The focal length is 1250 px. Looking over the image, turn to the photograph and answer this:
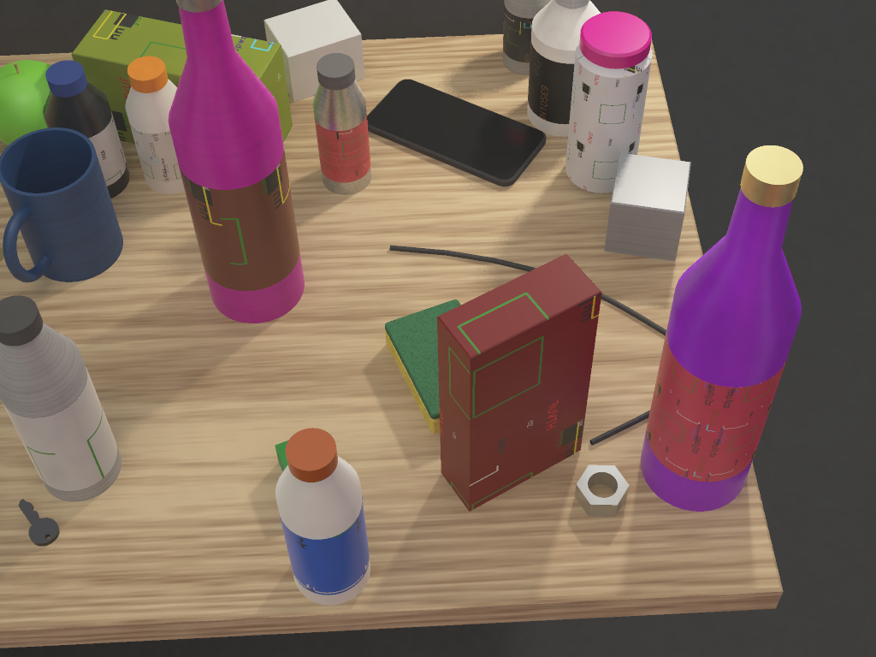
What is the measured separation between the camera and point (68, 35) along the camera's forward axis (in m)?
1.306

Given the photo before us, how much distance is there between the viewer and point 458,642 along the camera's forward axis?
1769mm

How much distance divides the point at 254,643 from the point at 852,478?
93.4cm

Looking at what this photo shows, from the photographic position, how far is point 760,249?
699 millimetres

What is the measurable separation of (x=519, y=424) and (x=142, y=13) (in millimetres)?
696

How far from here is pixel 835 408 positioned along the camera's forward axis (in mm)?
2005

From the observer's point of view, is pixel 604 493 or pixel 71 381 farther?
pixel 604 493

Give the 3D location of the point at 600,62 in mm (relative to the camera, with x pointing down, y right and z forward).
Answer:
(-205, 125, 963)

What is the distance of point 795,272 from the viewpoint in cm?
218.4

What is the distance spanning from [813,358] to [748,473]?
4.120 ft

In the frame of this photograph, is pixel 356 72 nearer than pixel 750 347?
No

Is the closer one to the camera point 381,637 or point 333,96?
point 333,96

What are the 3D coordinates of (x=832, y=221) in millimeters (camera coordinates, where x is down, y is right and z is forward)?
(-193, 711, 2257)

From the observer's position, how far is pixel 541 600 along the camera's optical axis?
84.2cm

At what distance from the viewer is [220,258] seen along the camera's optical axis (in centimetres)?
93.7

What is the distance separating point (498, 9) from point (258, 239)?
0.507 meters

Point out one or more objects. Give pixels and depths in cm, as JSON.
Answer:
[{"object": "bottle", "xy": [341, 127], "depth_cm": 101.8}]

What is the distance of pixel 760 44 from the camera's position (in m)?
2.563
